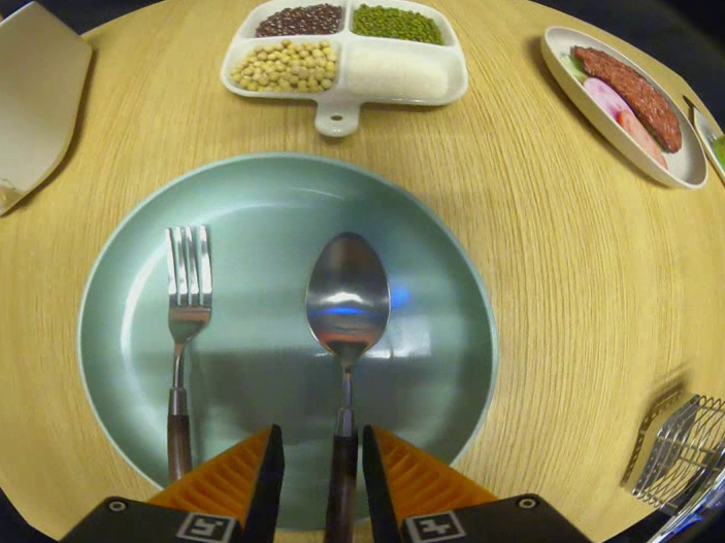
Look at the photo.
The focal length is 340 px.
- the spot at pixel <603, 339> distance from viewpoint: 174 mm
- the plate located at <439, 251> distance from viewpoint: 151 mm
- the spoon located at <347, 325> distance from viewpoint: 151 mm
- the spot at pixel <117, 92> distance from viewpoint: 187 mm
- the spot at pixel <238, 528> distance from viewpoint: 55 mm
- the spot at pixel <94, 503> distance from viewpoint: 137 mm
